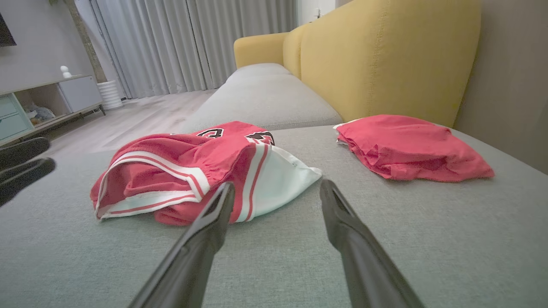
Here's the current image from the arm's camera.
larger camera distance the spot at pixel (345, 220) or the low cabinet located at (42, 102): the low cabinet located at (42, 102)
deeper of the pale wood floor located at (141, 116) and the spot at pixel (223, 90): the pale wood floor located at (141, 116)
viewer distance to the spot at pixel (290, 102): 0.778 meters
